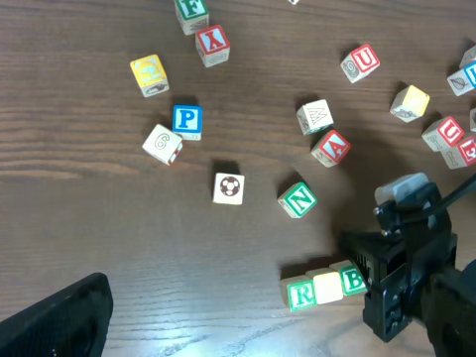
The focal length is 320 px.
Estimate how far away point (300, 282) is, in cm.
34.0
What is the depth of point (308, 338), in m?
0.366
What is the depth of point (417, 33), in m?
0.447
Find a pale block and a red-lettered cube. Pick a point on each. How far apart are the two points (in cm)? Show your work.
Pale block: at (326, 279), depth ≈ 34.5 cm
Red-lettered cube: at (331, 149), depth ≈ 36.7 cm
Difference across the image ≈ 14.1 cm
Depth difference = 36.7 − 34.5 = 2.2 cm
Total distance = √(difference across the image² + depth difference²) = √(14.1² + 2.2²) = 14.3 cm
